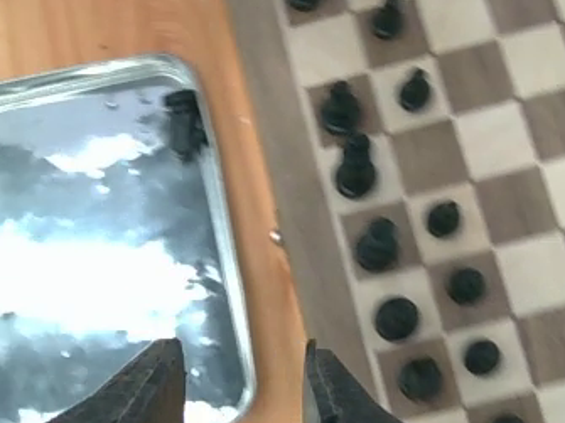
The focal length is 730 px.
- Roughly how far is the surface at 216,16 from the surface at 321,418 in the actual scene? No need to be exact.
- 305 millimetres
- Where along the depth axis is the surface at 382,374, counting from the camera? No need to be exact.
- 299 millimetres
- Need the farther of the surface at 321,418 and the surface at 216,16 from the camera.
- The surface at 216,16
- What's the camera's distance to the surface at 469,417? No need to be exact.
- 292 millimetres
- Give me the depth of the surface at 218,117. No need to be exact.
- 360 millimetres
